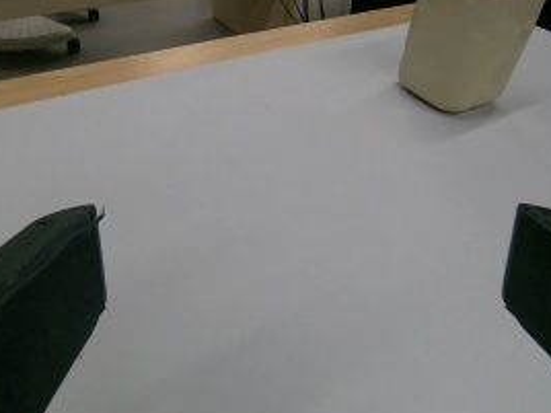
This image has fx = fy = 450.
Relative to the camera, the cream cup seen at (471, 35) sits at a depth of 35.8 cm.
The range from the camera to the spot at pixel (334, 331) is 23.5 cm.
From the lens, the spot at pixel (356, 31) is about 59.5 cm away.
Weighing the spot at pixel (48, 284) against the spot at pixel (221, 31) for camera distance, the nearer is the spot at pixel (48, 284).
